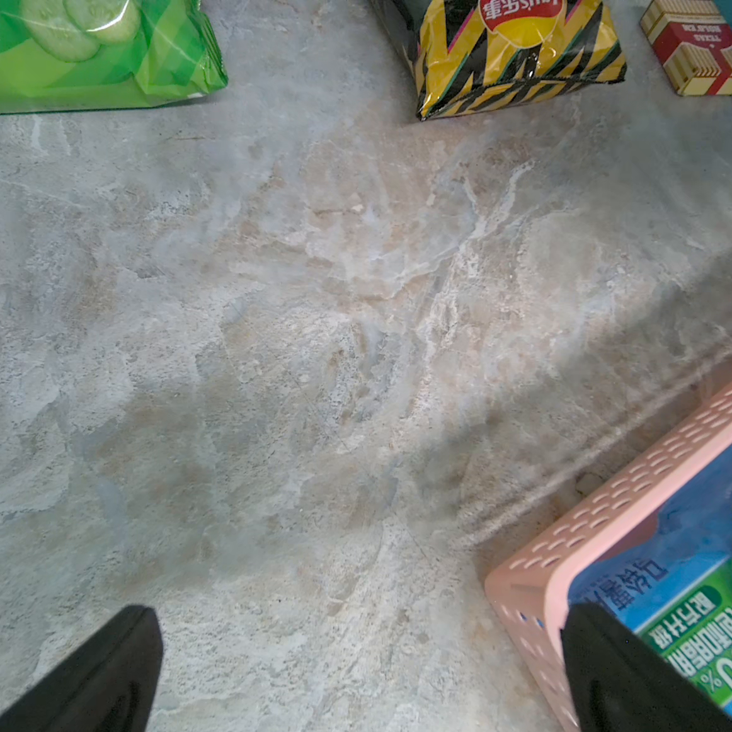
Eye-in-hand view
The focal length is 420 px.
Query: The black-and-yellow bag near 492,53 is to the right of the end effector, true? (yes/no)
Result: Yes.
Query: From the fingertips, how far forward (along the gripper axis) is the black-and-yellow bag? Answer in mm. A rough figure will do.
Result: Approx. 295 mm.
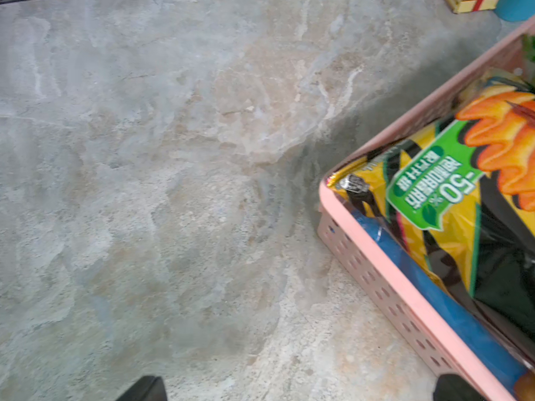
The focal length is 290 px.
Query: The pink basket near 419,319 is to the right of the end effector, true? (yes/no)
Result: Yes.
Query: From the fingertips, how far forward (along the gripper axis) is the pink basket? Answer in mm. A rough figure will do.
Result: Approx. 68 mm.
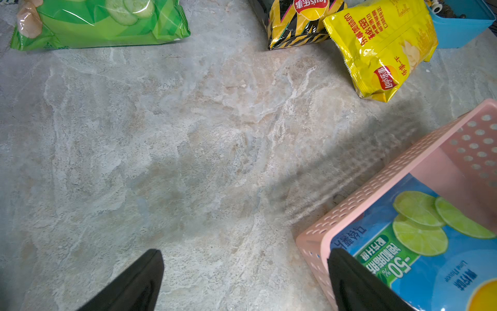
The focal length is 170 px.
Query: The black-and-yellow bag near 292,18 is to the right of the end effector, true? (yes/no)
Result: Yes.
Query: From the fingertips, how far forward (along the gripper axis) is the light green bag near 56,24? Answer in mm. A rough figure will do.
Result: Approx. 199 mm.
